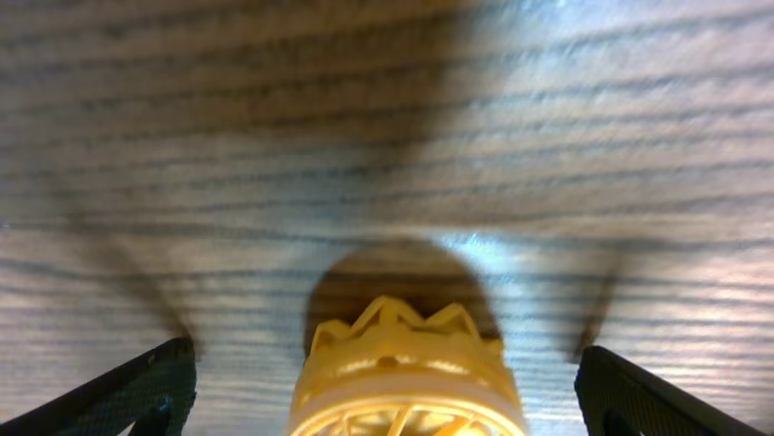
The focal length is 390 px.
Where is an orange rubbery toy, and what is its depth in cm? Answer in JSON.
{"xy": [406, 377], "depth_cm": 7.0}
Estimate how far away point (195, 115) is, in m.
0.06
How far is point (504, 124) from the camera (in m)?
0.06
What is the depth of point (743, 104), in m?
0.06
